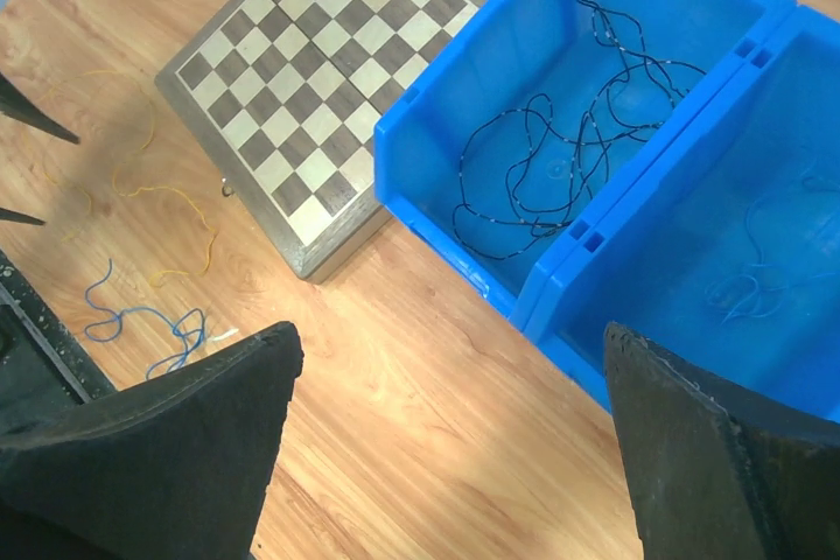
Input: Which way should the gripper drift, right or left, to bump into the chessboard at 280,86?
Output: Left.
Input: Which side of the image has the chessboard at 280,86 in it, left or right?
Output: Left.
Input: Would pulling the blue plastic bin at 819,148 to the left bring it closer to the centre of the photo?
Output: Yes.
